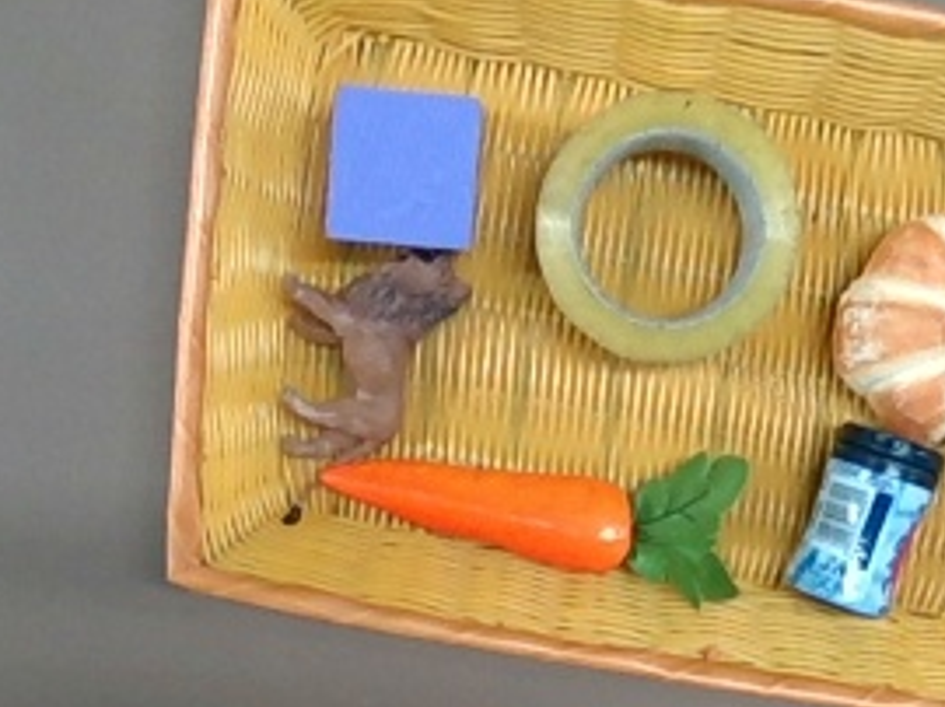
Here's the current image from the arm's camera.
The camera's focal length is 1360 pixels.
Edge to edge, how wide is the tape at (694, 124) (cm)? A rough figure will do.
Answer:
11 cm
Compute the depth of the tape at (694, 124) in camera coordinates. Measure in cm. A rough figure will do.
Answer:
56 cm
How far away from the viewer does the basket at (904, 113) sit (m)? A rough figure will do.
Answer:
0.59 m
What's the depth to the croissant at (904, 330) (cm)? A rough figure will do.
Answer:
57 cm
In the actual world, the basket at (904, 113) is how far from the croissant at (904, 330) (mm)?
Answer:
99 mm
